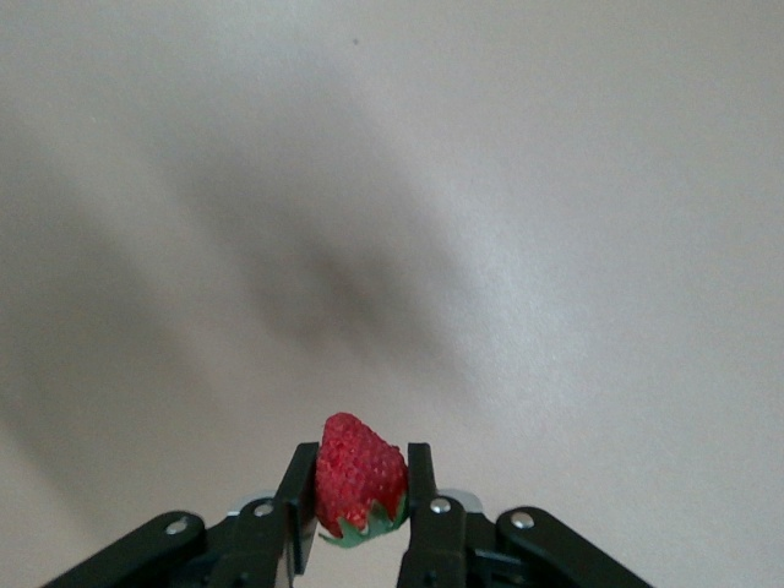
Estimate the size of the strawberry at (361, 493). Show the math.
Actual span ~ 3.4 cm
Opposite edges: (361, 420), (361, 542)
Apparent span = 542 - 420 = 122 px
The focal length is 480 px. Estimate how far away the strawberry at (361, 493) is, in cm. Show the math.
Distance from the camera = focal length * actual span / apparent span = 480 * 3.4 / 122 = 13.4 cm
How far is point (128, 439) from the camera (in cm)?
27.6
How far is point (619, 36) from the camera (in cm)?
23.7
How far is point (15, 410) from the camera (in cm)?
27.4
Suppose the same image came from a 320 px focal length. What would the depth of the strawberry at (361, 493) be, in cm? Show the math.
Distance from the camera = focal length * actual span / apparent span = 320 * 3.4 / 122 = 8.9 cm
